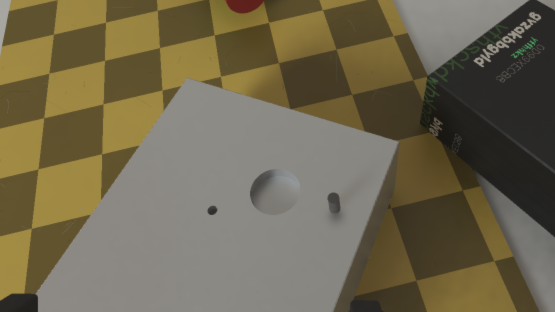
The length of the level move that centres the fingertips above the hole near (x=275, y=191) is 0.08 metres.
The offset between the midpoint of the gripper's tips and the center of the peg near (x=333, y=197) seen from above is 0.07 metres.
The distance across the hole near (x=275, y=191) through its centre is 0.02 metres.
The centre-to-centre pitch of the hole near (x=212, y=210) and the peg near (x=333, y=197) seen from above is 0.05 metres.
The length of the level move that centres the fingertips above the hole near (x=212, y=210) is 0.08 metres.
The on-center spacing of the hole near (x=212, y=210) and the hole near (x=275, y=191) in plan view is 0.03 metres.
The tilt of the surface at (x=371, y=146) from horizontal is 0 deg.
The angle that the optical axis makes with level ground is 58 deg.
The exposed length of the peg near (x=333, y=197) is 0.01 metres.
